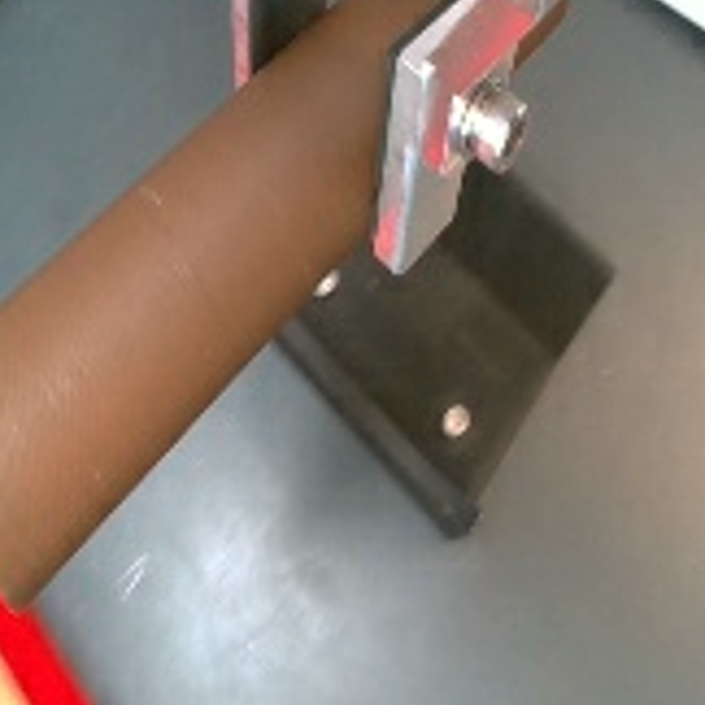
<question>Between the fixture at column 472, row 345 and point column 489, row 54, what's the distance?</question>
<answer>20.0 cm</answer>
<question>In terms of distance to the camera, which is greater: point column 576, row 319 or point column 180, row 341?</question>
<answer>point column 576, row 319</answer>
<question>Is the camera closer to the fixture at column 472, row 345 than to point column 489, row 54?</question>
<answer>nope</answer>
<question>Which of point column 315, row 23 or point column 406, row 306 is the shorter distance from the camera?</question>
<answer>point column 315, row 23</answer>
